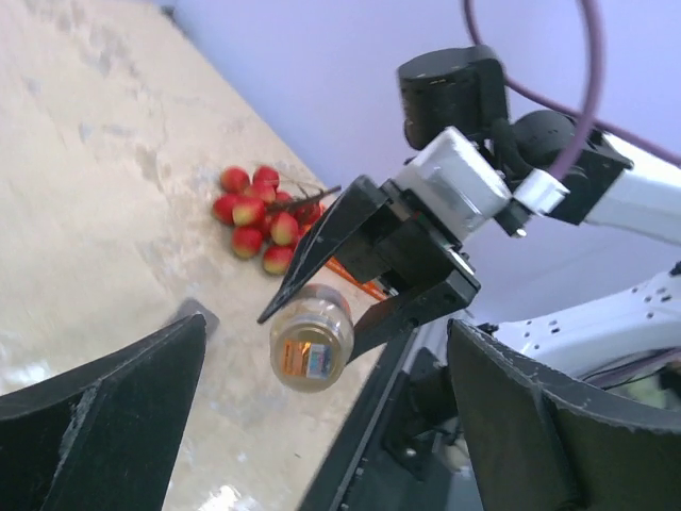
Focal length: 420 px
Q1. Depth reading at point (587, 249)? Report lengths in m.
A1. About 0.683 metres.

Q2. Depth estimate for point (572, 395), please. Report lengths in m.
A2. About 0.081 metres.

Q3. How much depth separates point (123, 200) from point (295, 128)? Report lengths in m.
A3. About 0.336 metres.

Q4. Calculate the distance from point (572, 395) to point (172, 200). Report lengths in m.
A4. About 0.502 metres.

Q5. Do you think point (172, 200) or point (225, 138) is closer to the camera?
A5. Point (172, 200).

